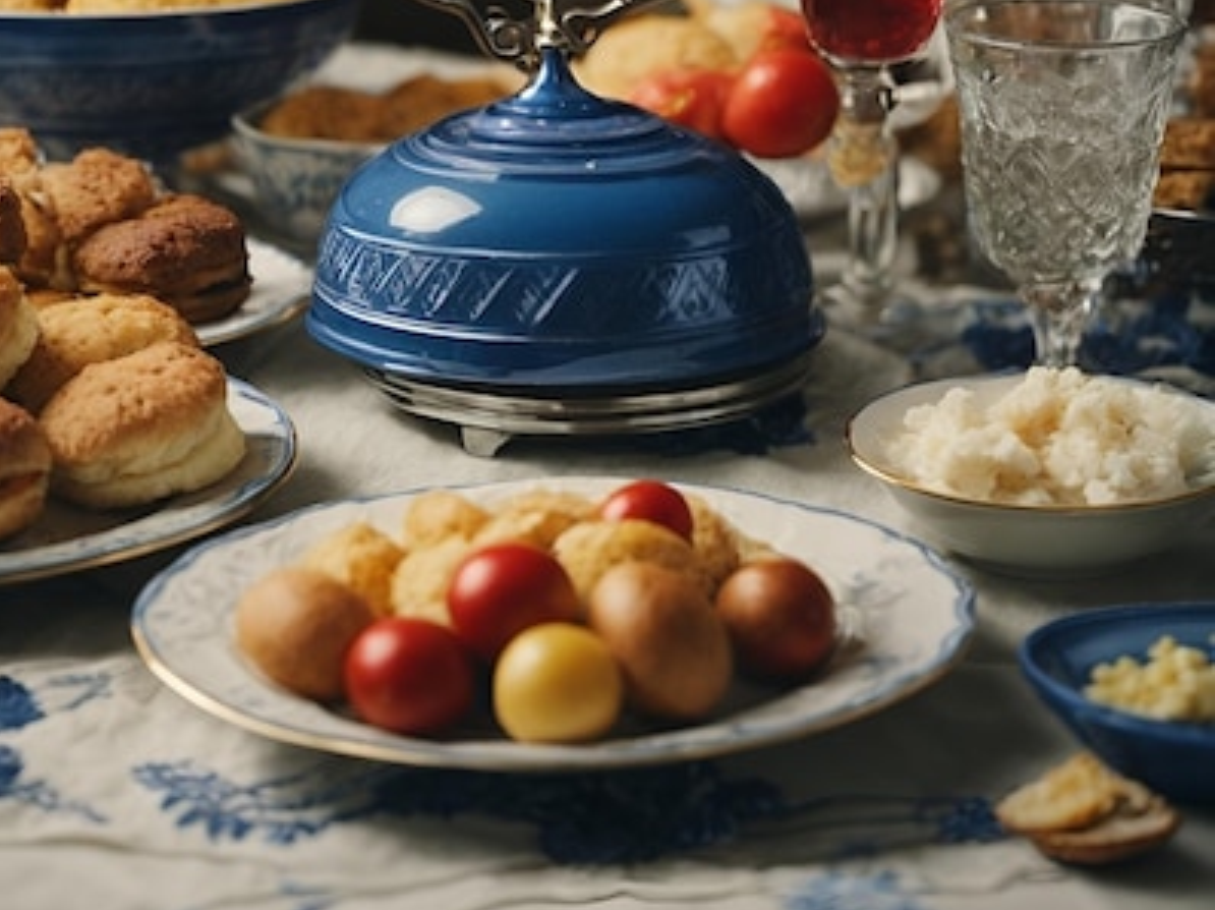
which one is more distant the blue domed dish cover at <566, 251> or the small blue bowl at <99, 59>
small blue bowl
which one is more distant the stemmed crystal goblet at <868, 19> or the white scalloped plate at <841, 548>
stemmed crystal goblet
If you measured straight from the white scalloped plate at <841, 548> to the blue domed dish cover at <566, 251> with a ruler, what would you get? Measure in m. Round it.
0.20
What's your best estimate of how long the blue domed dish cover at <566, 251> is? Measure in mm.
182
